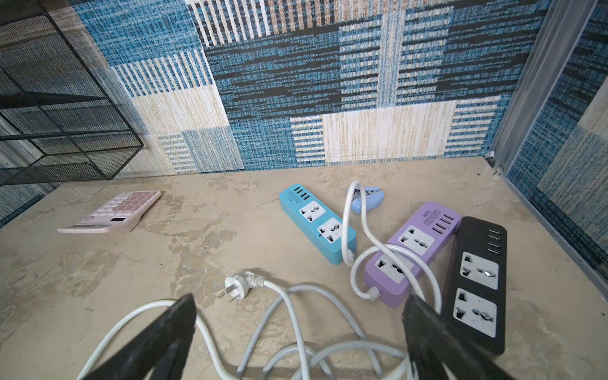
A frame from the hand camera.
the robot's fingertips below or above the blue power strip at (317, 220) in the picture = Below
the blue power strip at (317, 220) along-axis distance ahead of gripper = 222 millimetres
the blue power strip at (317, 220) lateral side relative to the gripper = Right
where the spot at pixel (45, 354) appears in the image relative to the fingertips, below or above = Below
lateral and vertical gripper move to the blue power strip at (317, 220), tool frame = Right: 25 millimetres and down: 109 millimetres
